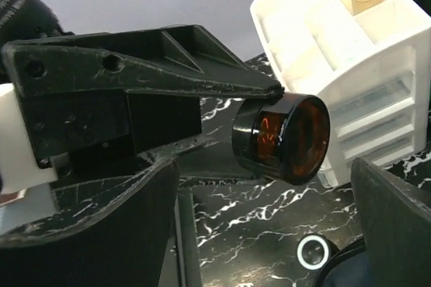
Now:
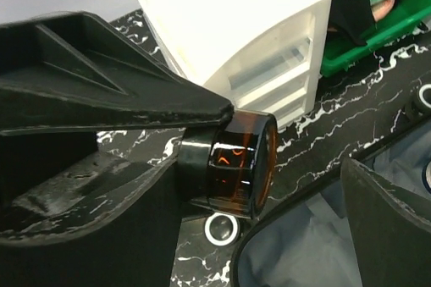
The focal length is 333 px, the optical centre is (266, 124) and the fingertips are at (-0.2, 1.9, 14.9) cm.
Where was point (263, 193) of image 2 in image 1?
[309, 169]
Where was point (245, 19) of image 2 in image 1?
[346, 53]
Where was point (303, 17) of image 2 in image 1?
[403, 50]
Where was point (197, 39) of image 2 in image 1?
[303, 70]
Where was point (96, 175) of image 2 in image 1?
[193, 147]
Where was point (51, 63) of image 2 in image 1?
[167, 56]
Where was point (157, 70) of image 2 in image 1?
[234, 62]
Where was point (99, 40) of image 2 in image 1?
[202, 44]
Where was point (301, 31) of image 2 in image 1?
[402, 64]
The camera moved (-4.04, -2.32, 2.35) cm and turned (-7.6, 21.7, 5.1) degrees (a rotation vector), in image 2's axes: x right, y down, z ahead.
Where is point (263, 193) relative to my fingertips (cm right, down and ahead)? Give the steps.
Same point in image 1: (309, 169)
Lens distortion: small
Without the rotation = (309, 169) rotated by (7.6, -21.7, -5.1) degrees = (183, 126)
Shift in x = 183 - 263 = -80 px
Pixels from centre = 183 - 266 = -83 px
Depth = (focal length * move right - pixels from centre * move ahead) / shift = (333 * (-4.04) - (-83) * 2.35) / (-80) = (-1345.32 - (-195.05)) / (-80) = -1150.27 / (-80) = 14.4 cm
Right of the camera = (x - centre x) * depth / focal length = (263 - 266) * 14.4 / 333 = -0.1 cm
Down from the camera = (y - centre y) * depth / focal length = (193 - 124) * 14.4 / 333 = 3.0 cm
From the fingertips = (right, down, depth) - fingertips = (-0.1, 3.0, 14.4) - (-0.2, 1.9, 14.9) = (0.1, 1.1, -0.5) cm
Between the fingers? yes
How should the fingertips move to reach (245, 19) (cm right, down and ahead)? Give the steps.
Same point in image 1: (346, 53)
Lens distortion: small
Without the rotation = (346, 53) rotated by (7.6, -21.7, -5.1) degrees = (210, 5)
Shift in x = 210 - 245 = -35 px
Pixels from centre = 210 - 266 = -56 px
Depth = (focal length * move right - pixels from centre * move ahead) / shift = (333 * (-4.04) - (-56) * 2.35) / (-35) = (-1345.32 - (-131.6)) / (-35) = -1213.72 / (-35) = 34.7 cm
Right of the camera = (x - centre x) * depth / focal length = (245 - 266) * 34.7 / 333 = -2.2 cm
Down from the camera = (y - centre y) * depth / focal length = (19 - 124) * 34.7 / 333 = -10.9 cm
From the fingertips = (right, down, depth) - fingertips = (-2.2, -10.9, 34.7) - (-0.2, 1.9, 14.9) = (-2.0, -12.8, 19.8) cm
Between the fingers? no
